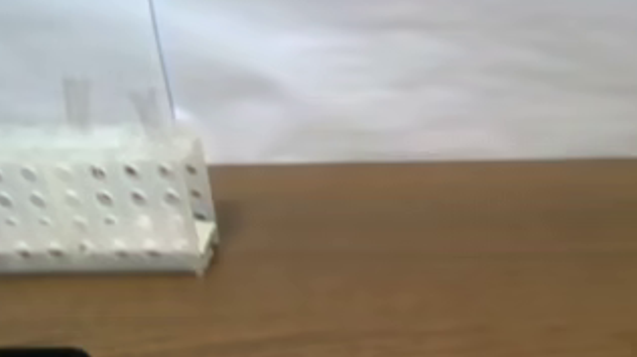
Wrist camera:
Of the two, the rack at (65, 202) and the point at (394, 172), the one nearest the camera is the rack at (65, 202).
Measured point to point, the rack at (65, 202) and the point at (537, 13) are 402 mm apart.
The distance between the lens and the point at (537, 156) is 625 mm.
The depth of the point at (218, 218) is 562 mm.
